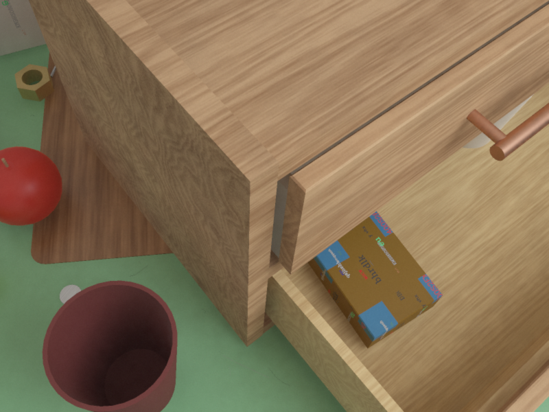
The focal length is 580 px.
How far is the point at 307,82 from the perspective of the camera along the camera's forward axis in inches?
11.23

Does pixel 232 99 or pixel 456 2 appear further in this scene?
pixel 456 2

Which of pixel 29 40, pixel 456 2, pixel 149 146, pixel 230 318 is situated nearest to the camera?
pixel 456 2

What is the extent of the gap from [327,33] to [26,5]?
413mm

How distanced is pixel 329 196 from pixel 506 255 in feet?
0.910

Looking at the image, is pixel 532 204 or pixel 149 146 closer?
pixel 149 146

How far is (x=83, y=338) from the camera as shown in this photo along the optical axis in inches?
16.20

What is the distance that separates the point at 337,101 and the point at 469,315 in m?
0.281

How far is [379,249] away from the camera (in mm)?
478

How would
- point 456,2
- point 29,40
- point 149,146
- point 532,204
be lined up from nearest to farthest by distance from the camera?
point 456,2, point 149,146, point 532,204, point 29,40

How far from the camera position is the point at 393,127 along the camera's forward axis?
0.297 m

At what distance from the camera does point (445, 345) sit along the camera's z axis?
47.1 cm

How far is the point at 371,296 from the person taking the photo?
458 millimetres

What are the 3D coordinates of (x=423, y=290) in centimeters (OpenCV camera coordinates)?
(11.8, 6.7, 46.2)

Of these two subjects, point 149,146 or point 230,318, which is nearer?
point 149,146

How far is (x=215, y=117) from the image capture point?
271mm

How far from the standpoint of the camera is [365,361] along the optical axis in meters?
0.462

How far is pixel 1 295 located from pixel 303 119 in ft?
1.151

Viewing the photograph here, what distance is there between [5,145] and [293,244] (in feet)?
1.224

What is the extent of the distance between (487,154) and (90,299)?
1.282 ft

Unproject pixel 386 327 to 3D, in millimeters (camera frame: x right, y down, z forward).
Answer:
(85, 93, 446)

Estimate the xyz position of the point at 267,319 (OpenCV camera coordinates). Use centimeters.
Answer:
(-0.6, 9.3, 47.8)

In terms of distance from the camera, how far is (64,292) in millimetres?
497
